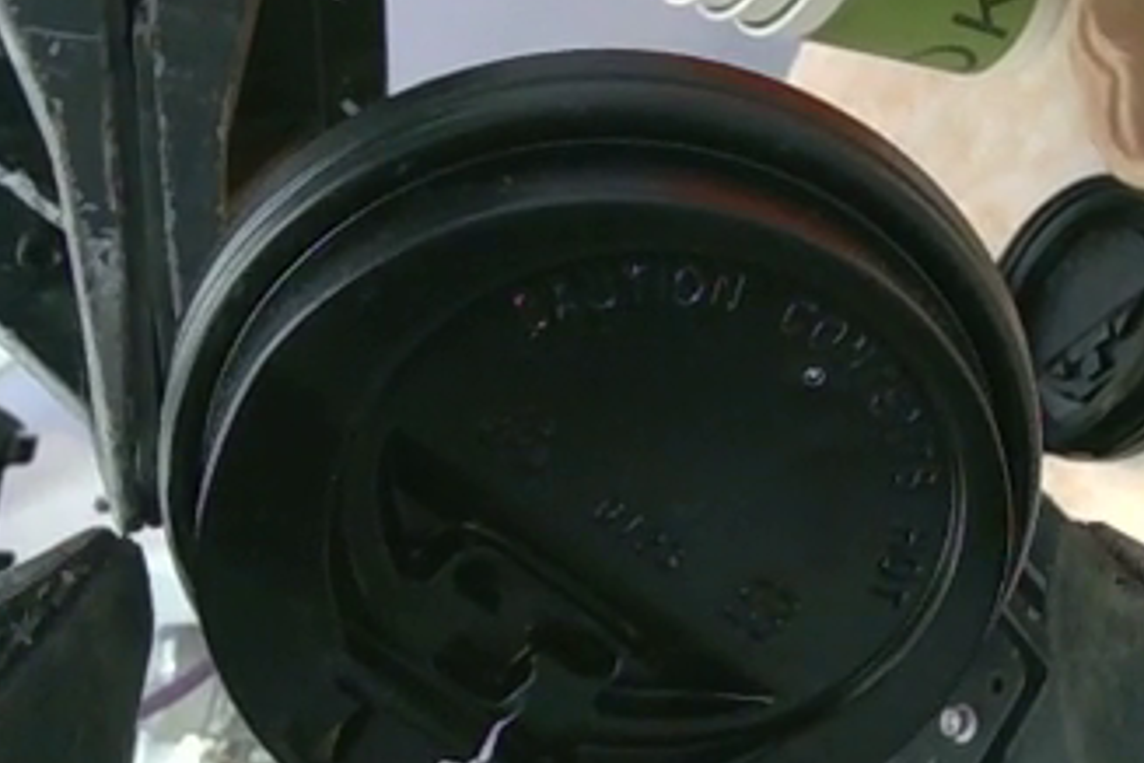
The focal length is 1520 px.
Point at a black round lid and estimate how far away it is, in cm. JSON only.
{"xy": [599, 432], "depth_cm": 14.8}
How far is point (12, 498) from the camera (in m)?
0.515
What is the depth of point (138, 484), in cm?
15.2
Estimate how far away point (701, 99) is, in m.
0.141
